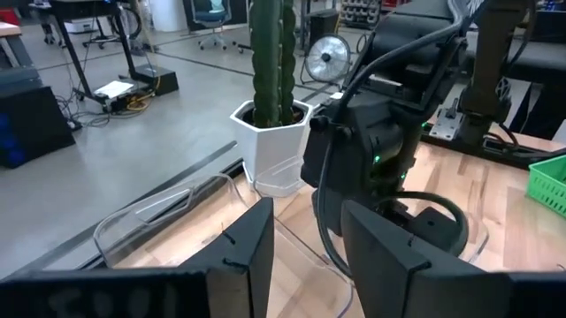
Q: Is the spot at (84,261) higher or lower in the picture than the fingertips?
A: lower
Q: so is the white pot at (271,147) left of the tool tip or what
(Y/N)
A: Y
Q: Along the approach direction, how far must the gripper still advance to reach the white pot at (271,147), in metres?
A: 0.341 metres
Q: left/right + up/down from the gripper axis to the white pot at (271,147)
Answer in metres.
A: left: 0.033 metres and down: 0.079 metres
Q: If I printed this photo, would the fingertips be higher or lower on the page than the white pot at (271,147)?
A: lower
